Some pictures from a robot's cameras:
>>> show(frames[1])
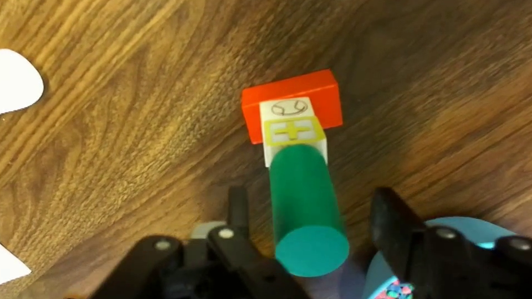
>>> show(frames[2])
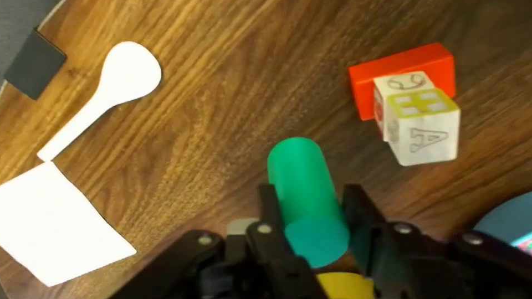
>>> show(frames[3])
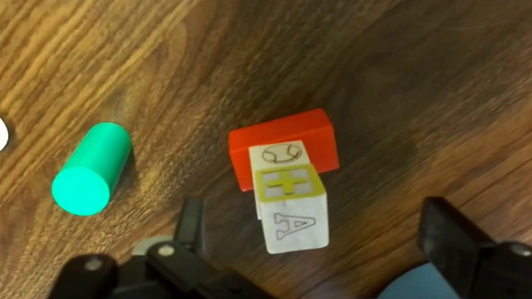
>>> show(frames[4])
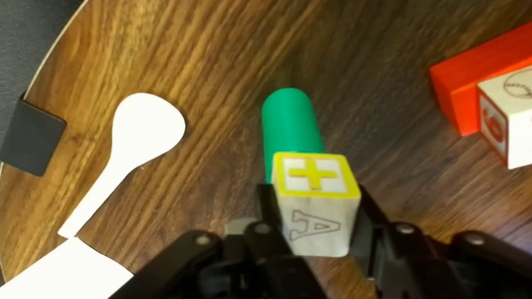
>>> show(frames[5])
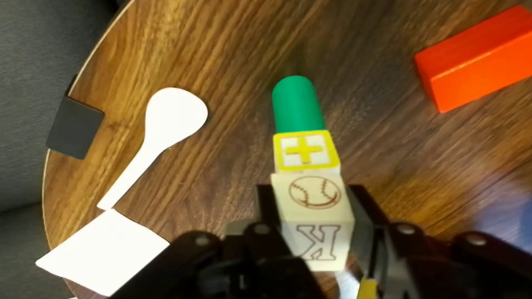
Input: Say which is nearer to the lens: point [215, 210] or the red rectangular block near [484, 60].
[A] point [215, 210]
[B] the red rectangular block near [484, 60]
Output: [B] the red rectangular block near [484, 60]
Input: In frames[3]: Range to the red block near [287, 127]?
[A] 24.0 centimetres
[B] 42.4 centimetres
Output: [A] 24.0 centimetres
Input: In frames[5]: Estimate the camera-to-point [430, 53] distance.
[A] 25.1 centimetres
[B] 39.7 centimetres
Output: [A] 25.1 centimetres
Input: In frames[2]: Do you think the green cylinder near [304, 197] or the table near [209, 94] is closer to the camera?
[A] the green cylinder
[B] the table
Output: [A] the green cylinder
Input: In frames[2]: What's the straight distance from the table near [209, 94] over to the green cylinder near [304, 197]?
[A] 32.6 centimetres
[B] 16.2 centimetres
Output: [B] 16.2 centimetres
